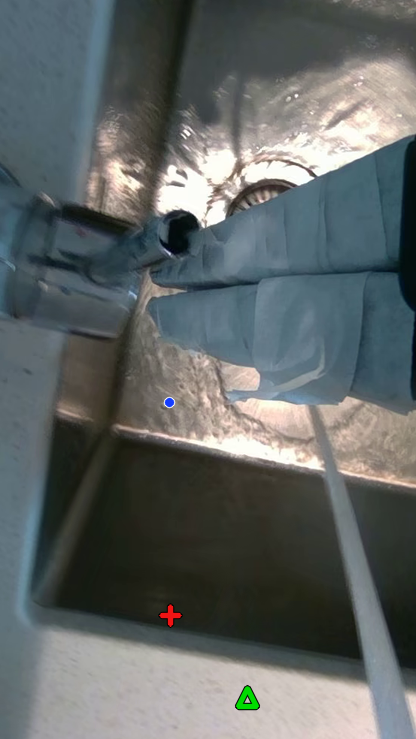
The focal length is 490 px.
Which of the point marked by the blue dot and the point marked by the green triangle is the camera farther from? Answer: point marked by the blue dot
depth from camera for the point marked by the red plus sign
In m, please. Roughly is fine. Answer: 0.34
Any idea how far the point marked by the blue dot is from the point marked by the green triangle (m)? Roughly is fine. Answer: 0.25
